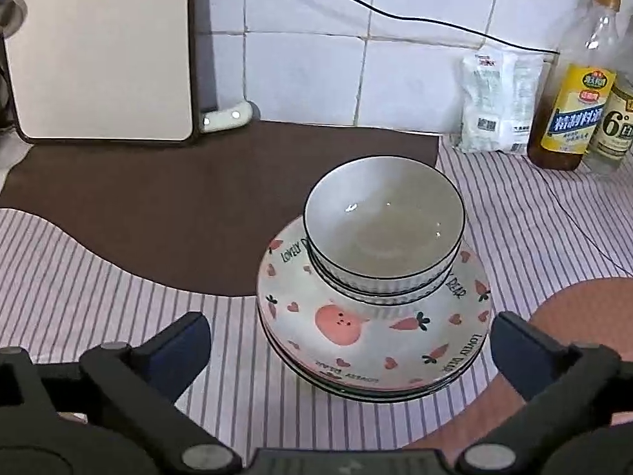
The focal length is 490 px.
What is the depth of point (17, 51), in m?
0.481
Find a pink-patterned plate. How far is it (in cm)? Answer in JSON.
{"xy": [395, 350], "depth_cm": 38.1}
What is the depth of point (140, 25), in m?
0.485
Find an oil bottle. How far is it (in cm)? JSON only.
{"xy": [567, 114], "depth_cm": 55.9}
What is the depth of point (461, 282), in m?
0.421
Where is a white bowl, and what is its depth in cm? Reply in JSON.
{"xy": [384, 222], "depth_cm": 35.8}
